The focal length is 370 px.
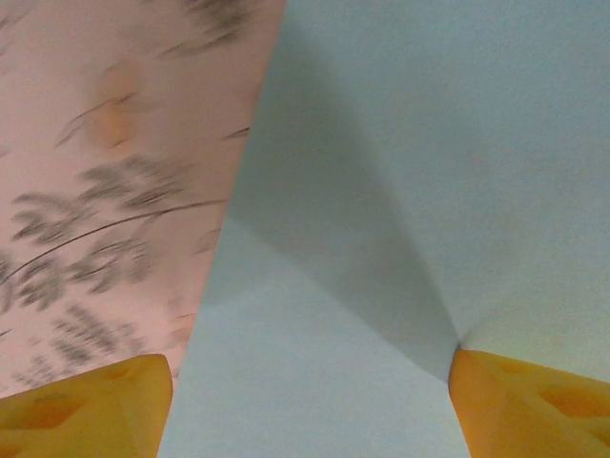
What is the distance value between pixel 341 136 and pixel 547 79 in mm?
39

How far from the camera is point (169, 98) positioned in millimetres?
87

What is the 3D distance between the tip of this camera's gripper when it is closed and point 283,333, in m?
0.014

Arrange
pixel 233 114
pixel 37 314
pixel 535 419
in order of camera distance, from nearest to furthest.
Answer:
pixel 535 419
pixel 233 114
pixel 37 314

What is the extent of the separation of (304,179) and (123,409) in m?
0.060

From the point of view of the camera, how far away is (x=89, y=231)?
0.108 meters

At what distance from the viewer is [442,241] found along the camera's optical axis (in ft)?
0.269

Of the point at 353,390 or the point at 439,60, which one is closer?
the point at 439,60

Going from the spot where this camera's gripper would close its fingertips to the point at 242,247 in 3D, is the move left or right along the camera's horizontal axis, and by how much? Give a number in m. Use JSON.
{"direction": "left", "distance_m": 0.018}

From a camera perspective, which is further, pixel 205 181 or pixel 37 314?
pixel 37 314

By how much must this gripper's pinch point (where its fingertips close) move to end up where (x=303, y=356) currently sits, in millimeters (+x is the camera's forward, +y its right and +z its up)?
(10, -2, 0)

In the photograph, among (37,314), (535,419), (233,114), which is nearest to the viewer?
(535,419)

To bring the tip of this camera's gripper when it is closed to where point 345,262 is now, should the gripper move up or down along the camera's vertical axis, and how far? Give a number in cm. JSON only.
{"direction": "up", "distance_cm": 2.7}

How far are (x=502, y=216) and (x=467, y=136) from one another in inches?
0.72

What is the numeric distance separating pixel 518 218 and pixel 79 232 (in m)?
0.116

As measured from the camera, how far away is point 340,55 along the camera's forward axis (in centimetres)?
7.4

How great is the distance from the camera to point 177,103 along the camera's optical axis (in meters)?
0.087

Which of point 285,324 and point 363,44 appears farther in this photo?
point 285,324

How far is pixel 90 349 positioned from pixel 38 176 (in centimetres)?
6.0

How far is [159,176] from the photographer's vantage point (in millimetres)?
95

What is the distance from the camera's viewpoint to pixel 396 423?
103 millimetres

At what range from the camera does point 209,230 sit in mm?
97

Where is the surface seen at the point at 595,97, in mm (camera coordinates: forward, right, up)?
(66, 51, 23)

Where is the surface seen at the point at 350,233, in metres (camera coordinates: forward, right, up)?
(0.087, 0.010, -0.001)

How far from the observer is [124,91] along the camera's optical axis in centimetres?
9.0

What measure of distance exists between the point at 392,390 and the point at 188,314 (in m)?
0.061

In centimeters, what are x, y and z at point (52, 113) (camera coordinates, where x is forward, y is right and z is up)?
(9.7, -6.7, 3.1)
